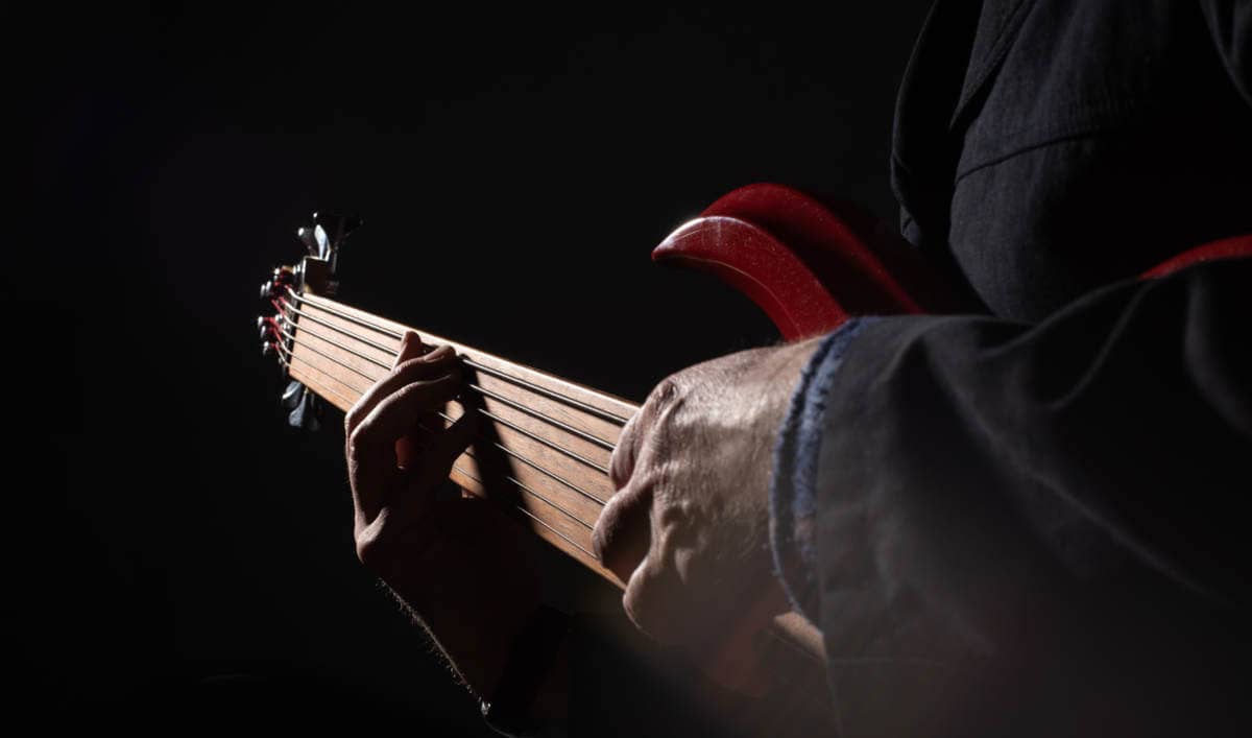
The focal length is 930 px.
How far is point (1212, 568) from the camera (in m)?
0.32
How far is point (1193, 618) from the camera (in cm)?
32.8
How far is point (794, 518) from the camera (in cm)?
40.0
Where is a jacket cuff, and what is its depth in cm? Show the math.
Location: (802, 473)
Edge pixels: (793, 605), (835, 330)
Size in pixels = sqrt((835 - 793)**2 + (605 - 330)**2) = 278 px
True size ~ 12.0 cm
Distance = focal length * true size / size in pixels = 930 * 12.0 / 278 = 40.1 cm
